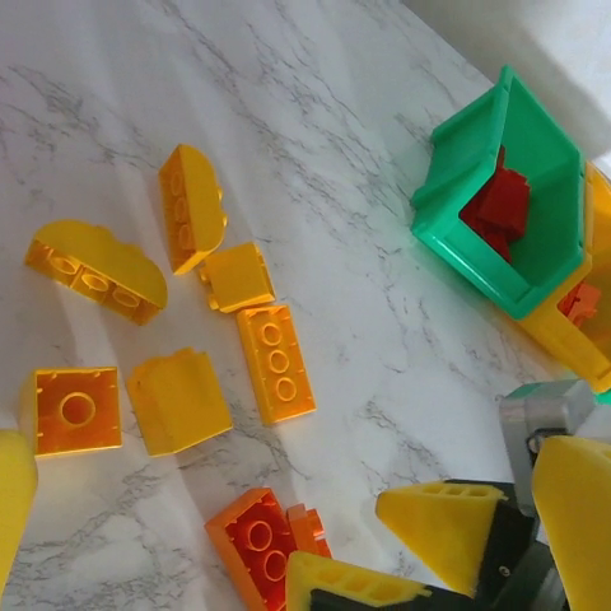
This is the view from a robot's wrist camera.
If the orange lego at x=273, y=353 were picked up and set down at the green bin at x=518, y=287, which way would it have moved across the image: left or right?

right

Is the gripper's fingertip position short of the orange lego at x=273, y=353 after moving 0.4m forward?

no

